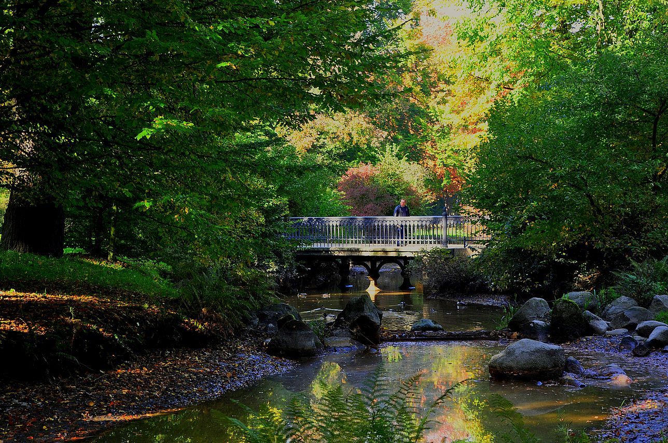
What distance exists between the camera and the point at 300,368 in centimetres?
966

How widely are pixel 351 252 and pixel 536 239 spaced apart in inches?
459

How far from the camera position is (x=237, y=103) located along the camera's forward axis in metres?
7.53

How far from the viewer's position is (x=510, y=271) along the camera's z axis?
17.0 meters

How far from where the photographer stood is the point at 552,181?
11.7 metres

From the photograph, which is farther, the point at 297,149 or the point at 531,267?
the point at 297,149

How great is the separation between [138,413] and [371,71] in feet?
15.6

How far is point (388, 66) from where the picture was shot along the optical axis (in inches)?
305

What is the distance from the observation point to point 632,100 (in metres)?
11.4

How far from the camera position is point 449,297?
19.8m

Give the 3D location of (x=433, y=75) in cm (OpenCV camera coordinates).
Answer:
(603, -881, 3756)

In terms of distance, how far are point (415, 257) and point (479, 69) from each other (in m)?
7.24

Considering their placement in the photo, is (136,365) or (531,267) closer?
(136,365)

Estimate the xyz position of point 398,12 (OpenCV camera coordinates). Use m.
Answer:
(4.33, -14.00, 41.62)

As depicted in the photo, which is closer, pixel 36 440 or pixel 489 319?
pixel 36 440

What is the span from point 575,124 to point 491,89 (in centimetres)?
1062

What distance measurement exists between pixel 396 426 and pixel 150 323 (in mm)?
5992

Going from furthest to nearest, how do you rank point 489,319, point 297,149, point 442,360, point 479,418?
point 297,149
point 489,319
point 442,360
point 479,418

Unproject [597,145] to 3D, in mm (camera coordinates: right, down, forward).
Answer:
(5046, -1459, 11891)

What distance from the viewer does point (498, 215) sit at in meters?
14.2

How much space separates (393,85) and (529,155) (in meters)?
26.0

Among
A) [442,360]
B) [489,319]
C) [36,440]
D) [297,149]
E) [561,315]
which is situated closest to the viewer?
[36,440]

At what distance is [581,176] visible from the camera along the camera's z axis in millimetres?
11250
